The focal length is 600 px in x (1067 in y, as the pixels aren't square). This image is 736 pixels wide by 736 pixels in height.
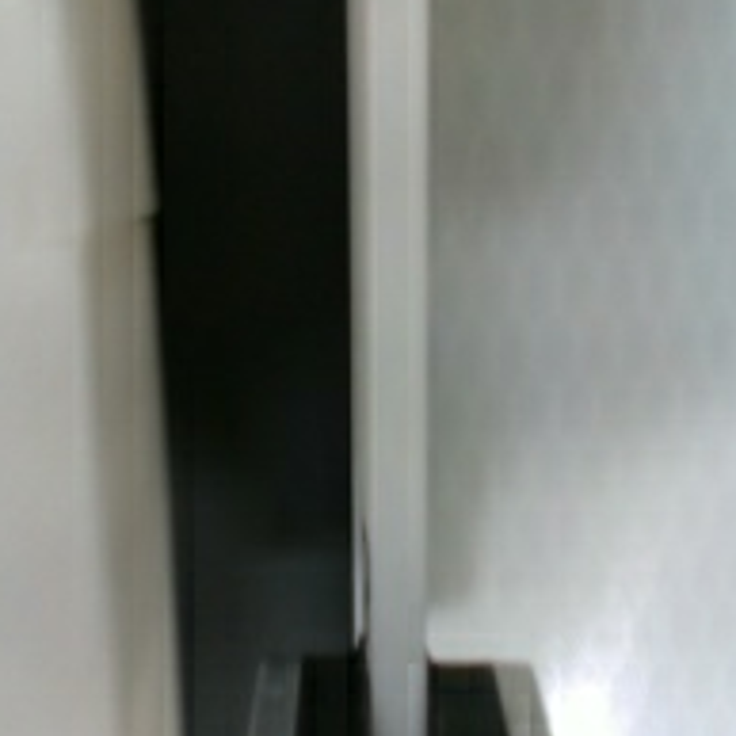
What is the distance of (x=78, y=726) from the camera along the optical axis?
0.234ft

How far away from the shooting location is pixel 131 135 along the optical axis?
9.3 centimetres

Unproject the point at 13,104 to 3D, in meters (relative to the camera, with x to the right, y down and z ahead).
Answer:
(-0.038, -0.016, 0.064)

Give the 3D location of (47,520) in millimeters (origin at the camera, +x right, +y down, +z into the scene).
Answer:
(-37, 10, 69)

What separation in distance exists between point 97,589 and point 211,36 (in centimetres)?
5.2

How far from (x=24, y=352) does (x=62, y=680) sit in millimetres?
22

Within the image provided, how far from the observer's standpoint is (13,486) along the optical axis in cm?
6.7

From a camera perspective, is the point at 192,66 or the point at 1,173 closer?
the point at 1,173

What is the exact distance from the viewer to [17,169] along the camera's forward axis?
0.065 metres

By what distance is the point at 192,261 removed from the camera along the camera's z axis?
0.100 metres

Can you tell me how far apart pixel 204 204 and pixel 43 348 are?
36 mm

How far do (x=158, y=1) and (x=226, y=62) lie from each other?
0.012 metres

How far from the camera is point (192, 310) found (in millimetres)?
101

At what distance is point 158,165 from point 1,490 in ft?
0.136

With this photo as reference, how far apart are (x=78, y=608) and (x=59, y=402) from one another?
0.046 ft

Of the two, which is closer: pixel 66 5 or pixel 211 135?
pixel 66 5

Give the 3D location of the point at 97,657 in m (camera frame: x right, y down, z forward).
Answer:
(-0.033, 0.020, 0.072)

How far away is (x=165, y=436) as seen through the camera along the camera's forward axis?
0.103 m

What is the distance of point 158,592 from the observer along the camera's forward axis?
99 millimetres

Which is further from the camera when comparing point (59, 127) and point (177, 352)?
point (177, 352)

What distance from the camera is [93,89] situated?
7.7 centimetres
